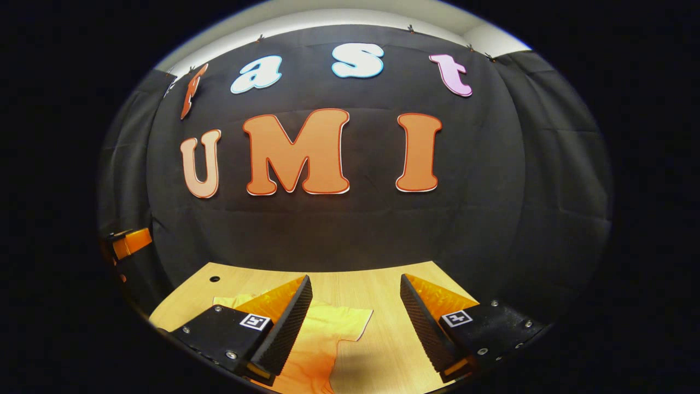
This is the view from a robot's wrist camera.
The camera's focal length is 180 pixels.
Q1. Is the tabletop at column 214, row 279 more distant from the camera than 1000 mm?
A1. no

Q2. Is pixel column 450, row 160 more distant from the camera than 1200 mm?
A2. no

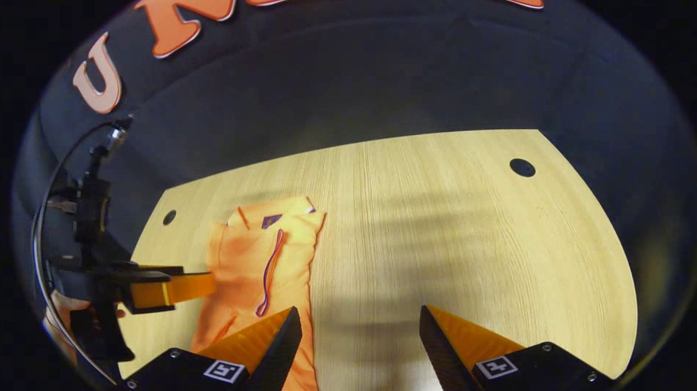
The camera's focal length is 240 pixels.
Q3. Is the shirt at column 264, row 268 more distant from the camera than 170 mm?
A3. yes

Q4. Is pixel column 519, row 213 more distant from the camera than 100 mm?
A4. yes

